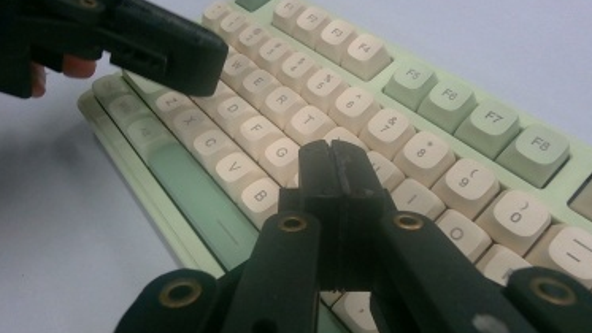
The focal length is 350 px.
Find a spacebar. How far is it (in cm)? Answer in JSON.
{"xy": [226, 230], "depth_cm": 12.9}
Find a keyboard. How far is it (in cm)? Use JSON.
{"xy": [530, 200], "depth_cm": 11.2}
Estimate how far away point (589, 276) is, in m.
0.10
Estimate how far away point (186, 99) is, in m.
0.17
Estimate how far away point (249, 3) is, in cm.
20.6
